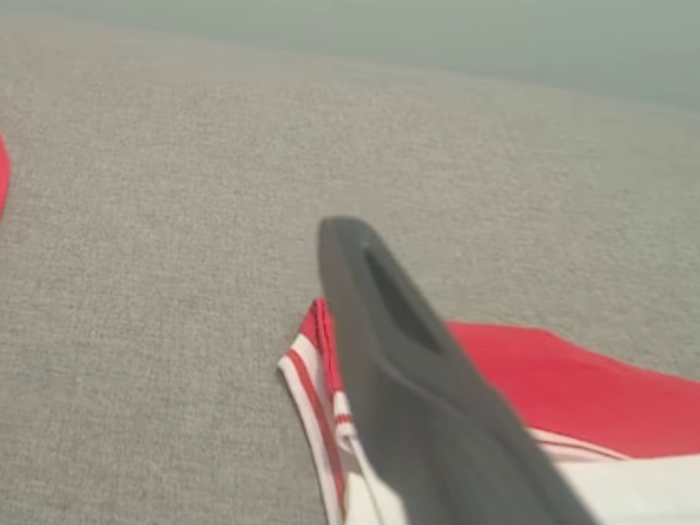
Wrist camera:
[request] Is point (368, 66) less than 30 cm from the camera?
[reply] No
[request] What is the direct line distance between point (682, 345) and point (445, 271)?
[reply] Approximately 9.1 cm
[request] Can you tell how far point (682, 345) is from the camera?
[reply] Approximately 34.6 cm
[request] Estimate how far point (558, 77) lies from point (92, 296) in the physical scene.
[reply] Approximately 69.4 cm
[request] Out of point (558, 77) and point (166, 256), which is closer in?
[reply] Point (166, 256)
[request] If you measured from the camera, would point (598, 163) or point (92, 296) be closer?
[reply] Point (92, 296)
[request] Work out how far point (445, 271) is from the camera's viewpoint.
[reply] Approximately 34.5 cm
